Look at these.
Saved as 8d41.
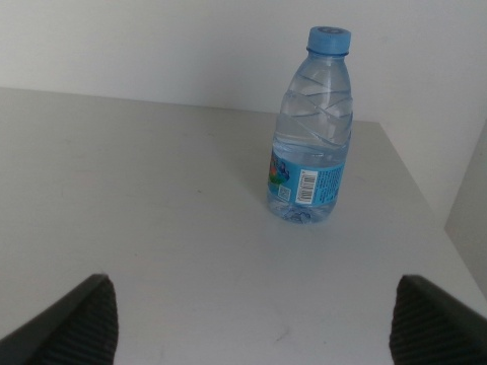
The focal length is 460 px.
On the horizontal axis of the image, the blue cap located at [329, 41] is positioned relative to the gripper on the right.
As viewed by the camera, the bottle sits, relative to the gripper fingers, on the right.
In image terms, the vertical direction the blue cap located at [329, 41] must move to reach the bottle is down.
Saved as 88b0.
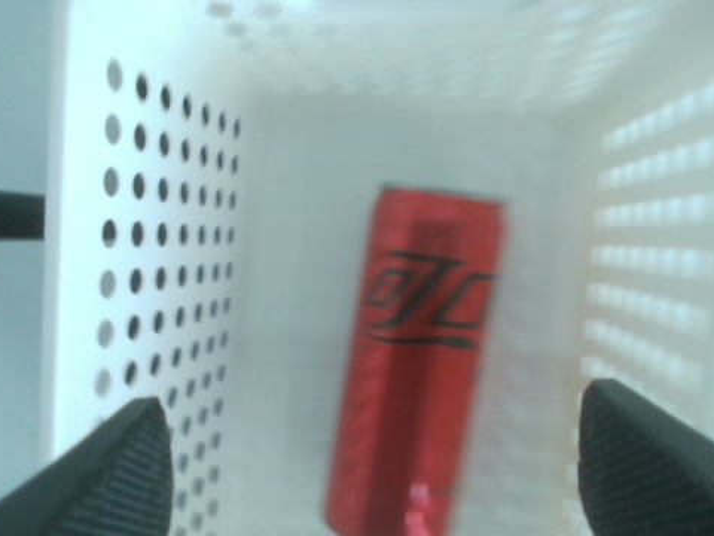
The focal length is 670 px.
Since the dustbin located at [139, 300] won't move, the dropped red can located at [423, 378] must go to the left in the image to meet it.
